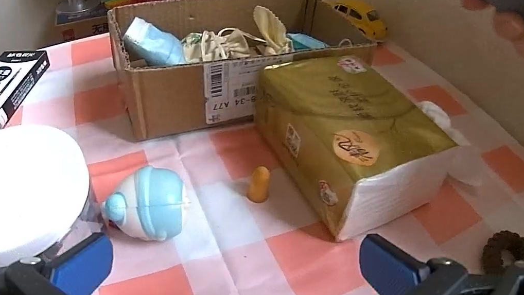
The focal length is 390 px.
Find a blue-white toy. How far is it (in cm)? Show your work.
Location: (151, 205)
Opposite edges: (106, 198), (184, 207)
Size in pixels = sqrt((184 - 106)^2 + (207 - 198)^2) = 79 px
Real size: about 4.7 cm
Depth = focal length * real size / size in pixels = 390 * 4.7 / 79 = 23.2 cm
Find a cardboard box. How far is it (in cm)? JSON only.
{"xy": [169, 104], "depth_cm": 29.4}
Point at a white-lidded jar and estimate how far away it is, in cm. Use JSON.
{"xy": [9, 192], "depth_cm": 17.8}
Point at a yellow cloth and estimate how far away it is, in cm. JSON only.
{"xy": [272, 32], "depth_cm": 36.2}
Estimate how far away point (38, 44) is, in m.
1.16
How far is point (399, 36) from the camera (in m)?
0.48
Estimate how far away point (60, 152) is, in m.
0.20
